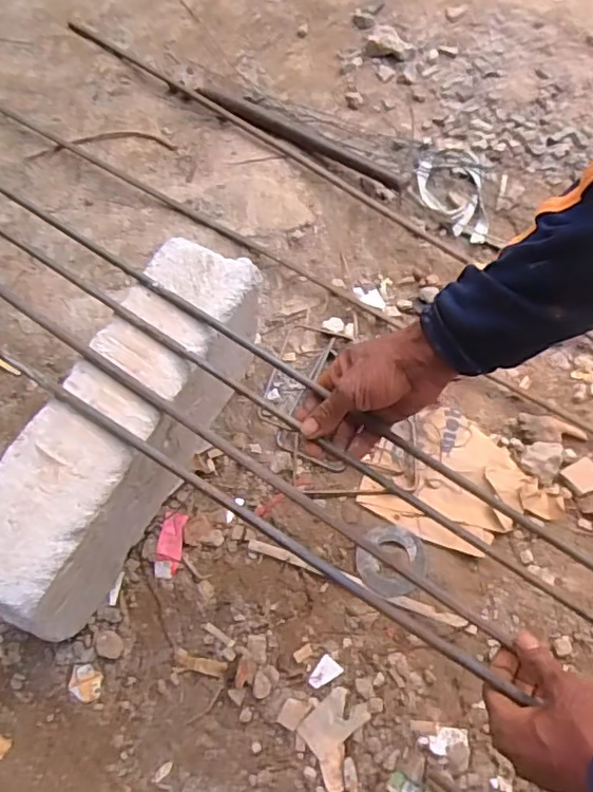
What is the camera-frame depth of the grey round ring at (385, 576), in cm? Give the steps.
Opposite edges: (390, 525), (390, 599)
Real span parallel to the image plane ≈ 8.1 cm
Span in pixels = 599 - 525 = 74 px
Focal length ≈ 610 px
Distance from the camera = focal length * real span / span in pixels = 610 * 8.1 / 74 = 66.8 cm
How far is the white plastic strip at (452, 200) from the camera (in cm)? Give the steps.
Opposite edges: (454, 149), (454, 237)
Real span parallel to the image plane ≈ 12.6 cm
Span in pixels = 237 - 149 = 88 px
Distance from the camera = focal length * real span / span in pixels = 610 * 12.6 / 88 = 87.3 cm
